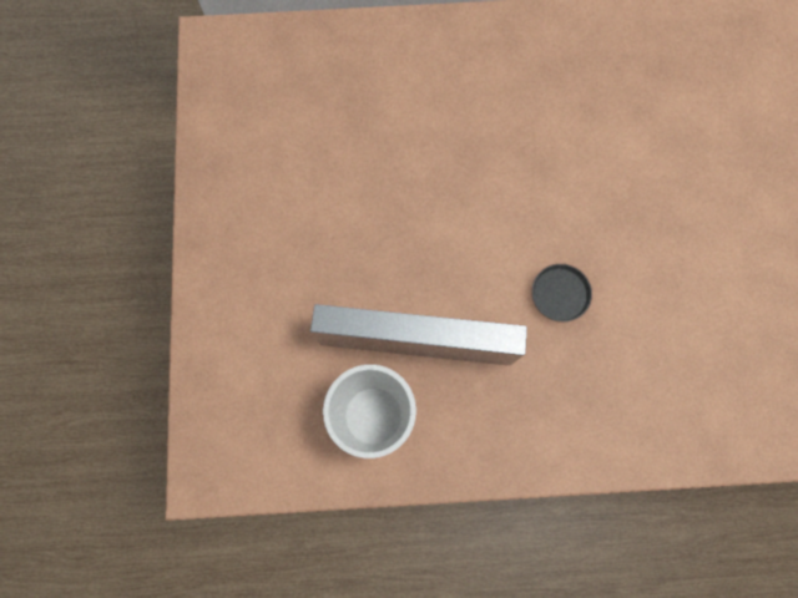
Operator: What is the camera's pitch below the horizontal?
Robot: 76 deg
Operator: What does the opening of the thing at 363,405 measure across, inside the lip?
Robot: 7.8 cm
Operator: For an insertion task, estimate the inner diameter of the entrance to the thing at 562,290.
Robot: 6.5 cm
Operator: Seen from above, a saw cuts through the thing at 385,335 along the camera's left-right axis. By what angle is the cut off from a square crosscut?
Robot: 84 deg
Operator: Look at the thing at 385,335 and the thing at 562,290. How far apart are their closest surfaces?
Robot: 4.4 cm
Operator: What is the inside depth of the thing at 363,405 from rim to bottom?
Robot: 9.3 cm
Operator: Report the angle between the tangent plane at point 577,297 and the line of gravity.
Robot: 90 deg
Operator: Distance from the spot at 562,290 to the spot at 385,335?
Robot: 22.7 cm
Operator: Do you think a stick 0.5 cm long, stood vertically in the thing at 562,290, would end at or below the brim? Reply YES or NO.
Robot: YES
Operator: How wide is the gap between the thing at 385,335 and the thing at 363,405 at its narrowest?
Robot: 2.8 cm
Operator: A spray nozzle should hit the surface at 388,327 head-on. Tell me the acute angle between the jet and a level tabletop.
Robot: 90 deg
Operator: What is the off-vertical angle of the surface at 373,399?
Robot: 90 deg
